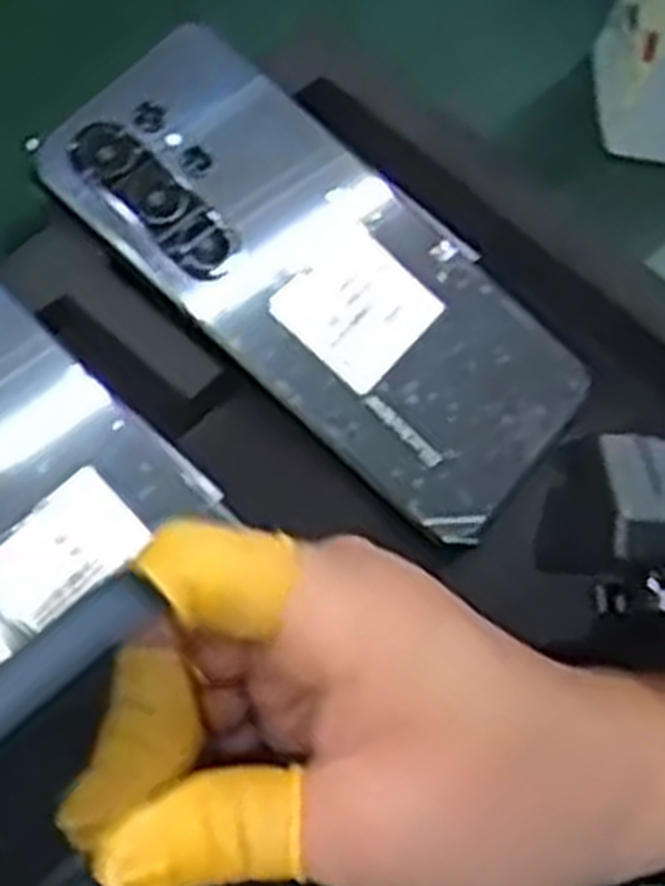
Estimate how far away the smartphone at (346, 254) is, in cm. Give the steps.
Edge pixels: (111, 82), (531, 470)
True span across the view ≈ 17.0 cm
Apparent span = √((531 − 111)² + (470 − 82)²) = 572 px
Focal length ≈ 1300 px
Depth = focal length × true span ÷ apparent span = 1300 × 17.0 ÷ 572 = 38.6 cm
